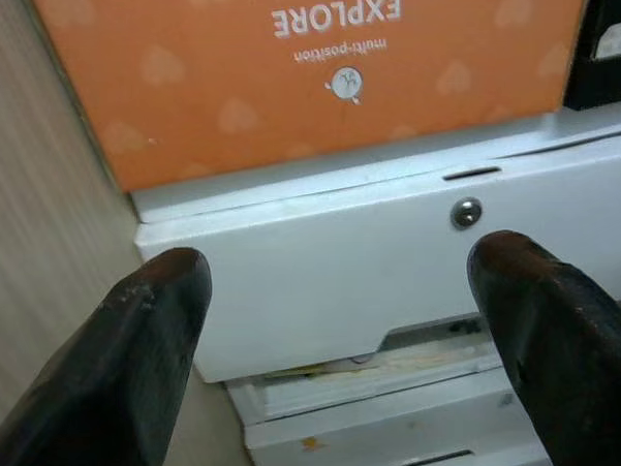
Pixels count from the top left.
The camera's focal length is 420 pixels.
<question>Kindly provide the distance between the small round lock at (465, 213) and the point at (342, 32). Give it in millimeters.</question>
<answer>That's roughly 130 millimeters.</answer>
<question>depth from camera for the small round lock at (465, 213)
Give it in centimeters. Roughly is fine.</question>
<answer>It's 26 centimeters away.</answer>
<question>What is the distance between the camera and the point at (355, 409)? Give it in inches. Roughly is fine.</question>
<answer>17 inches or so.</answer>
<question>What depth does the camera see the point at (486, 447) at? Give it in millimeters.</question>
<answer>Around 476 millimeters.</answer>
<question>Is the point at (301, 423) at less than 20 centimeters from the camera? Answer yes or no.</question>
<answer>no</answer>
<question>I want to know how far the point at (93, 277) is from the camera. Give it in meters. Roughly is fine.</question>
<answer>The point at (93, 277) sits about 0.21 meters away.</answer>
